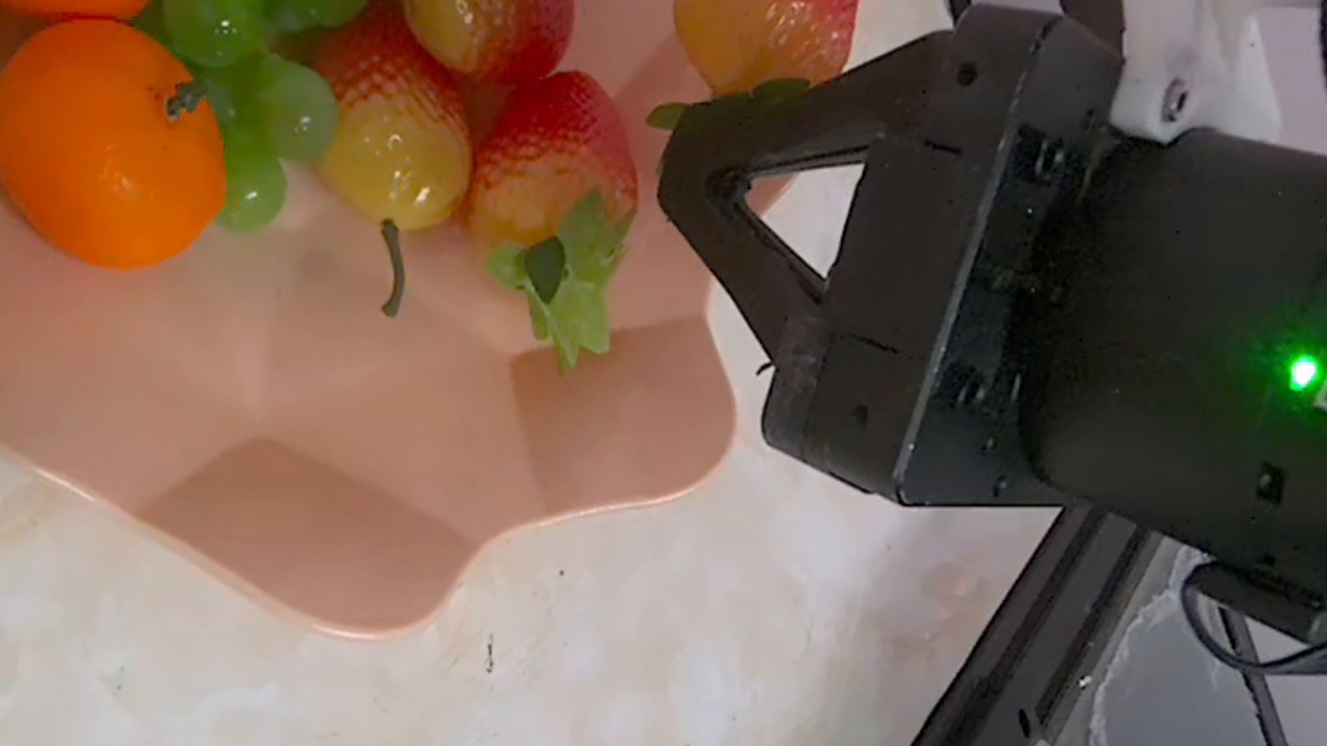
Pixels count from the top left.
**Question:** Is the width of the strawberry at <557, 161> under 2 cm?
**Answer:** no

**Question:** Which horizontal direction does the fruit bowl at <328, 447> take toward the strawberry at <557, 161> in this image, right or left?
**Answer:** right

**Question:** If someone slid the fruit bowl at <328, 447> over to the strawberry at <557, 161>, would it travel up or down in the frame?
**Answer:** up

